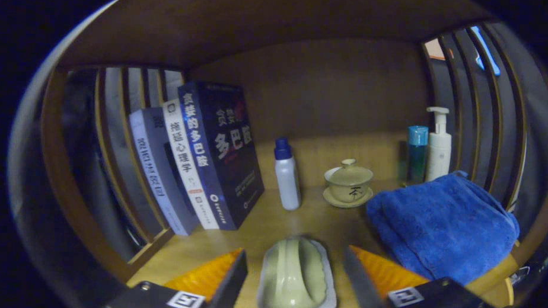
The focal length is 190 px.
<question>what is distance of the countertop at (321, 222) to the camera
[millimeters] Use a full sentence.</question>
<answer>From where the picture was taken, the countertop at (321, 222) is about 281 millimeters away.</answer>
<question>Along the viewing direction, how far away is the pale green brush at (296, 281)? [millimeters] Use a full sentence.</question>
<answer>The pale green brush at (296, 281) has a depth from the camera of 121 millimeters.</answer>
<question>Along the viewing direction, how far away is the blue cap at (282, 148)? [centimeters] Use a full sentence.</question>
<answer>From the viewpoint of this photo, the blue cap at (282, 148) is 32.4 centimeters away.</answer>
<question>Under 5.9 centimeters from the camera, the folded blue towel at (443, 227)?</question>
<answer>no</answer>
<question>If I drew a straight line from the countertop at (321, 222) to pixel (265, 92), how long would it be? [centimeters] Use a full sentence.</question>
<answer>A straight line from the countertop at (321, 222) to pixel (265, 92) would be 31.5 centimeters long.</answer>
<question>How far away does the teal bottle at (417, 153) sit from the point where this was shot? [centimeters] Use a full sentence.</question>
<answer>The camera is separated from the teal bottle at (417, 153) by 27.9 centimeters.</answer>
